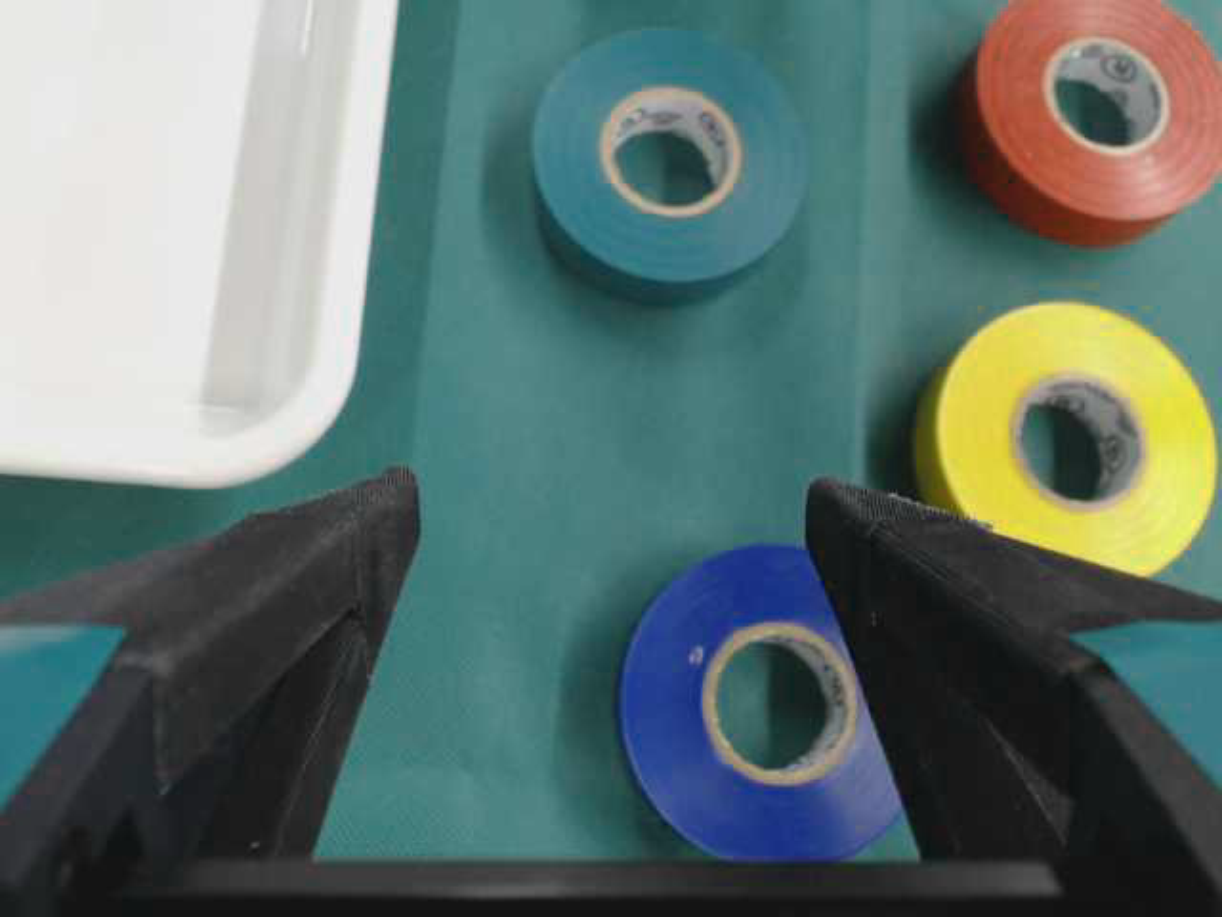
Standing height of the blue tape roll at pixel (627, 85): 0.02 metres
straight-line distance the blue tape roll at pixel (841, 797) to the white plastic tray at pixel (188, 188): 0.22 metres
